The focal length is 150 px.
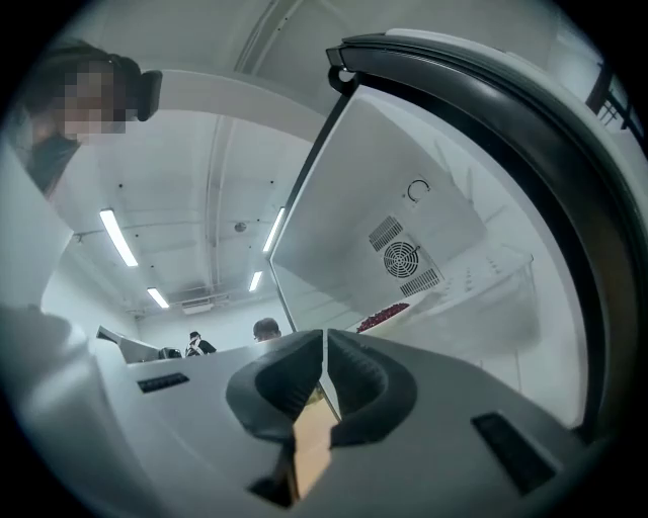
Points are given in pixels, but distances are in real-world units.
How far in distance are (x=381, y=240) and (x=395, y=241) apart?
38mm

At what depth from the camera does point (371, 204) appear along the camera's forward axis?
0.343m

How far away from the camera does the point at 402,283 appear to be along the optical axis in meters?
0.326

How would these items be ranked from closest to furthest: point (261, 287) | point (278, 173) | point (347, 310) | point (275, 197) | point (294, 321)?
point (294, 321) < point (347, 310) < point (278, 173) < point (275, 197) < point (261, 287)

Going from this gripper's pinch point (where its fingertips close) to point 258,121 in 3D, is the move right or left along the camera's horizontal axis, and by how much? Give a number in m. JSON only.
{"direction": "left", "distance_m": 0.404}

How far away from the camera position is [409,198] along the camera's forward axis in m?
0.289

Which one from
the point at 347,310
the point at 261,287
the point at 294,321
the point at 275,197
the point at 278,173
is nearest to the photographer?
the point at 294,321

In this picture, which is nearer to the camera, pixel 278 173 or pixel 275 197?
pixel 278 173

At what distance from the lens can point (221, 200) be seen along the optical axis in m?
2.247

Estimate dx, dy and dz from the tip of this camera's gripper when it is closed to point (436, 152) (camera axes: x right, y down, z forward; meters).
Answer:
(0.128, -0.166, 0.016)

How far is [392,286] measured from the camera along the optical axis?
0.347 m

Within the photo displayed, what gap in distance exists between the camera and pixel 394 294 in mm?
345

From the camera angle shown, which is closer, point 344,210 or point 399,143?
point 399,143

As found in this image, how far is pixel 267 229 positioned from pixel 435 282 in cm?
341.7

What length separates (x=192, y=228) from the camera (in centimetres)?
231.3

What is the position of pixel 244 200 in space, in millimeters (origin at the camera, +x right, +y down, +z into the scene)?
(-1433, -1020, 2479)

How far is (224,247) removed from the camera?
3.072m

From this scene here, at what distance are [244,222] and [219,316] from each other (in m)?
3.098

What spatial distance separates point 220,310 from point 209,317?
1.302 feet

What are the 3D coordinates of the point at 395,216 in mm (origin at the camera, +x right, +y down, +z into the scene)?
(161, -93, 320)

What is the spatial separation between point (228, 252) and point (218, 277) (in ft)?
3.659

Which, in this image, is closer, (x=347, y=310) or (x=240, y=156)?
(x=347, y=310)

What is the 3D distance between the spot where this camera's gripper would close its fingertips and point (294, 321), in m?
0.232

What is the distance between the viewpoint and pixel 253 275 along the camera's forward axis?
13.813ft

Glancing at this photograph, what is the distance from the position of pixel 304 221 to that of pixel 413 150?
0.230 metres

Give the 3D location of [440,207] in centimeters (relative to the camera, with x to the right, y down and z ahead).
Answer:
(22.3, -9.5, 24.3)

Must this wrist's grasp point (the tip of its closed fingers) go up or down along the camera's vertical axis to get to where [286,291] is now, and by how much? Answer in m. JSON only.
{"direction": "down", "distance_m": 0.028}
